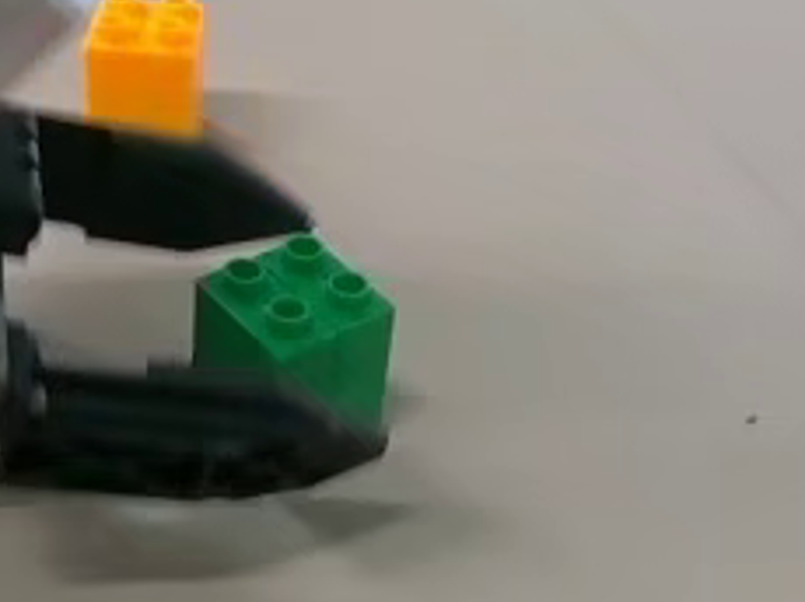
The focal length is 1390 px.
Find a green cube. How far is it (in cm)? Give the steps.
Location: (302, 320)
Endpoints: (203, 280), (391, 356)
Size in pixels = √((391 − 203)² + (356 − 280)²) = 203 px
Real size ≈ 4.2 cm
Distance from the camera = focal length × real size / size in pixels = 1390 × 4.2 / 203 = 28.8 cm
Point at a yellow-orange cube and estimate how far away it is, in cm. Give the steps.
Location: (145, 54)
Endpoints: (82, 63), (204, 63)
Size in pixels = 204 − 82 = 122 px
Real size ≈ 3.2 cm
Distance from the camera = focal length × real size / size in pixels = 1390 × 3.2 / 122 = 36.5 cm
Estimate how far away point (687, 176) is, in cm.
39.3
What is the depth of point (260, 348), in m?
0.27
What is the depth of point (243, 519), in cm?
27.9
